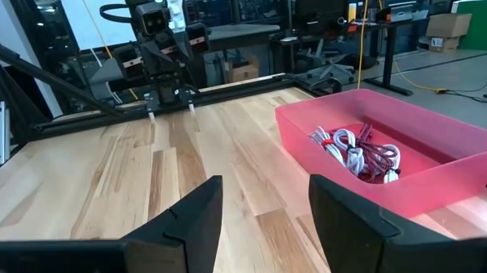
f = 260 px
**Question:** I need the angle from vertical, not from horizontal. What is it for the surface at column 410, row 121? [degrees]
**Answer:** 1°

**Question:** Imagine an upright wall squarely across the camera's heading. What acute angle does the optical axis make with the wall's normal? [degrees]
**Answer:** 26°

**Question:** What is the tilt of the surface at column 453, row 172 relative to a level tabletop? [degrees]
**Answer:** 85°

